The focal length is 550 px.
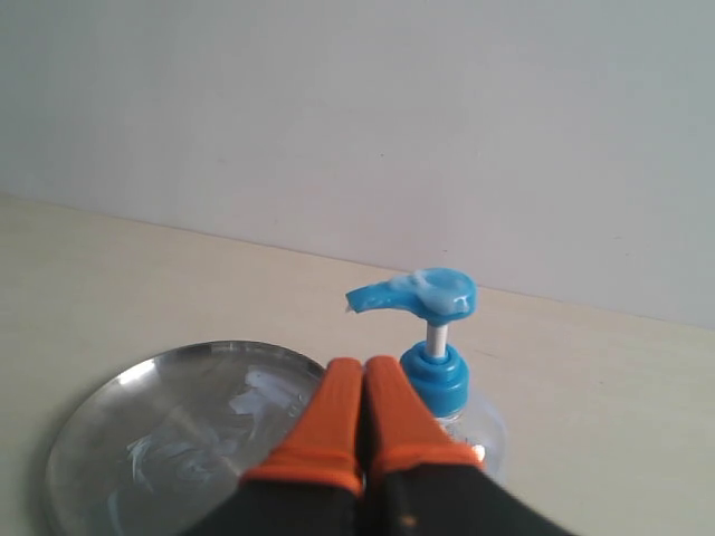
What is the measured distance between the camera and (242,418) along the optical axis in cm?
52.6

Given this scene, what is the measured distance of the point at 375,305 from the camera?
0.240 metres

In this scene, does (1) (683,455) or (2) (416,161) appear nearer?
(1) (683,455)

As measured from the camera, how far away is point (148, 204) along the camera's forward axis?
0.869 meters

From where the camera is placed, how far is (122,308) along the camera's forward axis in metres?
0.680

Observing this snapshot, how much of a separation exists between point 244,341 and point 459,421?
37.0 cm

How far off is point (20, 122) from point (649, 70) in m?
0.877

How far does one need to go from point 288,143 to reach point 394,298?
0.523 meters

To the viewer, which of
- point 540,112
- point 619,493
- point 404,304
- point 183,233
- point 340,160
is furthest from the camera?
point 183,233

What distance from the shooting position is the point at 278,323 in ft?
2.166

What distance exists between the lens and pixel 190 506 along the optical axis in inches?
17.52

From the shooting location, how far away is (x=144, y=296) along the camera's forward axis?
70.5cm

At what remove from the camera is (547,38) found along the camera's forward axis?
0.562 m

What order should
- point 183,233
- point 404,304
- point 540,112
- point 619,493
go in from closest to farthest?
point 404,304 → point 619,493 → point 540,112 → point 183,233

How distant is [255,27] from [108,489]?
1.681 feet

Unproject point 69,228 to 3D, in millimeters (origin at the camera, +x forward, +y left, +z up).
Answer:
(862, 443, 29)

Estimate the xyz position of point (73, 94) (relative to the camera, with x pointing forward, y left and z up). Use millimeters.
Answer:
(808, 411, 222)

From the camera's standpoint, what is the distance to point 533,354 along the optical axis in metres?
0.613

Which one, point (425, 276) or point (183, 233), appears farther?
point (183, 233)

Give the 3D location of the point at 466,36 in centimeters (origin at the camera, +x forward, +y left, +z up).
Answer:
(58.7, -11.7, 22.4)

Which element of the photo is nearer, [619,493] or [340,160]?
[619,493]

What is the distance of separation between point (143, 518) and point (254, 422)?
12.1cm

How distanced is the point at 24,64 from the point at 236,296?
47.8 cm
